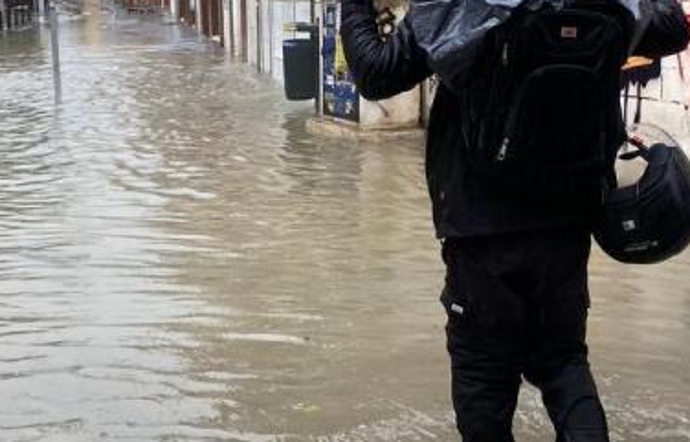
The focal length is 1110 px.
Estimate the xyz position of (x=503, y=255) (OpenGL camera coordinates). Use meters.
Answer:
(0.40, -0.09, -2.85)

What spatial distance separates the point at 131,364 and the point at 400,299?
152 centimetres

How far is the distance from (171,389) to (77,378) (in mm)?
403

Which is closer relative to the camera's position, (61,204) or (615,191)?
(615,191)

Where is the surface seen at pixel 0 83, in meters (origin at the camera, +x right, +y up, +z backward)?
(-5.55, 2.22, -17.52)

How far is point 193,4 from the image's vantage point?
37.4m

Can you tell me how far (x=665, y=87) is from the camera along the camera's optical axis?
760 centimetres

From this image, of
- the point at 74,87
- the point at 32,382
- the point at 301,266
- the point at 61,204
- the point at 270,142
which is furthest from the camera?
the point at 74,87

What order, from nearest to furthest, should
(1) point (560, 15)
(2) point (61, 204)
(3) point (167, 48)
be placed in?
(1) point (560, 15), (2) point (61, 204), (3) point (167, 48)

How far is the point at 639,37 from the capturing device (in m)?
2.79

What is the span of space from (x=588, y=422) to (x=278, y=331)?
226 cm

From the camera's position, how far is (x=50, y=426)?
12.8ft

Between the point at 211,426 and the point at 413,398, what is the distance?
77 centimetres

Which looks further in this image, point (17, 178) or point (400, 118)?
point (400, 118)

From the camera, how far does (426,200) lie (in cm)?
789

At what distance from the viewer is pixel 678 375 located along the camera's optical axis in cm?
448

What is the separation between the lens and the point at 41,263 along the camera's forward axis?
20.3 feet

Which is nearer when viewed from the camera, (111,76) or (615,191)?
(615,191)

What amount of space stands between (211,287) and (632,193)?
322cm

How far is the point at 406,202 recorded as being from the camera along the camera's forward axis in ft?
26.0

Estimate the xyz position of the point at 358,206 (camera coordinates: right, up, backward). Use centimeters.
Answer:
(9, 10, -780)

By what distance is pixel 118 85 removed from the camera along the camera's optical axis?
16.9 m

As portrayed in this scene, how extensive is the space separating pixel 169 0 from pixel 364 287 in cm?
4910
